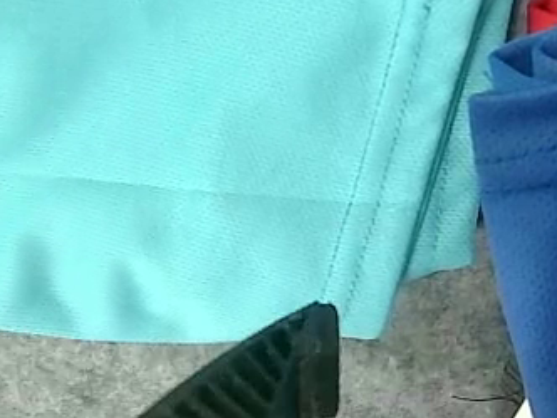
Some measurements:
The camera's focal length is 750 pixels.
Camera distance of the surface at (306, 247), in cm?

Looks like 22.3 cm.

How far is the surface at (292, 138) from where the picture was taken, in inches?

I'd estimate 8.3 in.

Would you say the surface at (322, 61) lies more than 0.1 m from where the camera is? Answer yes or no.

yes

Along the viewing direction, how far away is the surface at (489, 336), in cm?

Looks like 22.6 cm.

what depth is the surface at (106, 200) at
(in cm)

Its depth is about 22.6 cm.

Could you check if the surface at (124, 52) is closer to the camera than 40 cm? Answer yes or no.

yes

